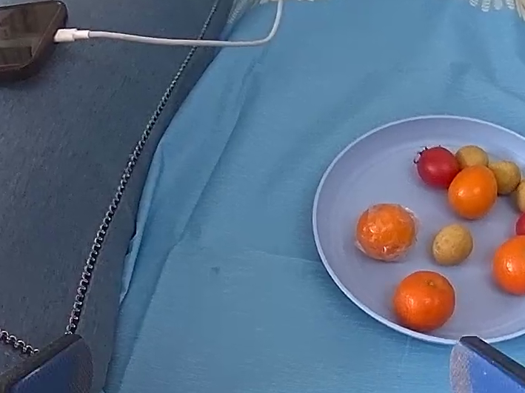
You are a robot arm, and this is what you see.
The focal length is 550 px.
Prompt: If a short strip of tape had to go all the way around its width, which is it less likely to reach around, the pale blue plate near (343, 246) or the plastic-wrapped mandarin near (387, 233)?
Response: the pale blue plate

Prompt: Should a centred tool travel towards or away from the right side of the frame to grab the plastic-wrapped mandarin near (387, 233)?
Response: towards

Prompt: Centered and lined up on top of the plastic-wrapped mandarin near (387, 233), would the pale blue plate near (343, 246) extend past both ends of it?
Response: yes

Prompt: With pixel columns counted from the left edge, is the pale blue plate near (343, 246)'s column minus the centre column positive or negative?
Response: positive

Prompt: For someone facing the lens head-on, which arm, left or right, could reach the pale blue plate near (343, 246) without crossing their body?
Response: left

